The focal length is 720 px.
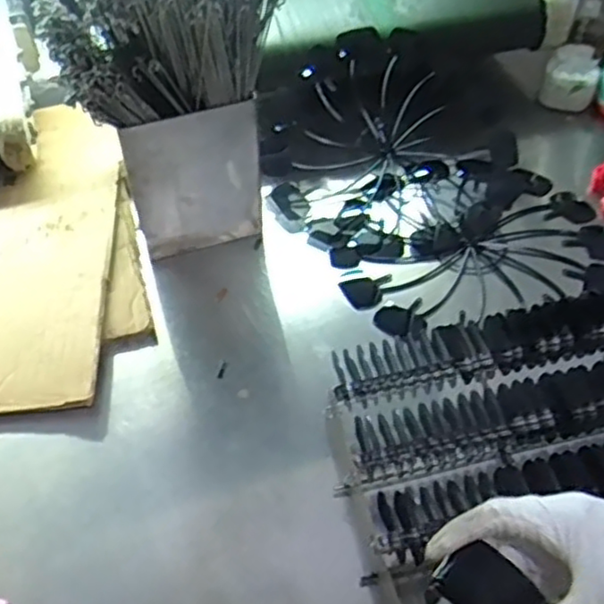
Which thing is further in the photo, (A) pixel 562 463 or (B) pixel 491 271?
(B) pixel 491 271

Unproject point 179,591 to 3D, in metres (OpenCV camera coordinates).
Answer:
(-0.106, 0.250, 0.607)

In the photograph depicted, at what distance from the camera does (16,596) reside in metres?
0.603

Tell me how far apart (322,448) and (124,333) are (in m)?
0.259

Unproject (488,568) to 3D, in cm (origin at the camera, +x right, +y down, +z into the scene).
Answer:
(10.8, 15.5, 42.1)

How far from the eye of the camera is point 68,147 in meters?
0.960

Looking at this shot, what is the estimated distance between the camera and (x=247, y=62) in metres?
0.667

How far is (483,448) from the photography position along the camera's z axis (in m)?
0.637

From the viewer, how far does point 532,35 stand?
1015 millimetres

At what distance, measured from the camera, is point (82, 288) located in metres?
0.815

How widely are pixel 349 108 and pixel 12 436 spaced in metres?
0.576

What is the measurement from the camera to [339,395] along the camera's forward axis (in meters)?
0.678

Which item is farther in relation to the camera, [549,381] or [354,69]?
[354,69]

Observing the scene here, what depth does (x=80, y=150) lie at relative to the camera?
0.952 m

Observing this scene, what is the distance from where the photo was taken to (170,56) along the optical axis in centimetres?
63.5

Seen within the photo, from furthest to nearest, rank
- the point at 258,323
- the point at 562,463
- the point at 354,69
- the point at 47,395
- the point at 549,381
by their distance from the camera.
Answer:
the point at 354,69 > the point at 258,323 > the point at 47,395 > the point at 549,381 > the point at 562,463

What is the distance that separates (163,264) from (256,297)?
0.125m

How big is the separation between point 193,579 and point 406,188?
560 mm

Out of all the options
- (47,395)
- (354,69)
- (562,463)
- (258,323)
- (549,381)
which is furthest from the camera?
(354,69)

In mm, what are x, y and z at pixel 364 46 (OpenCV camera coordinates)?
(79, -331, 947)

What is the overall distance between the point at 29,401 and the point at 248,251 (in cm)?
31.1

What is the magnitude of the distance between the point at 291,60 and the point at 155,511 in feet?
1.971

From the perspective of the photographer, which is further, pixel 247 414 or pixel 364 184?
pixel 364 184
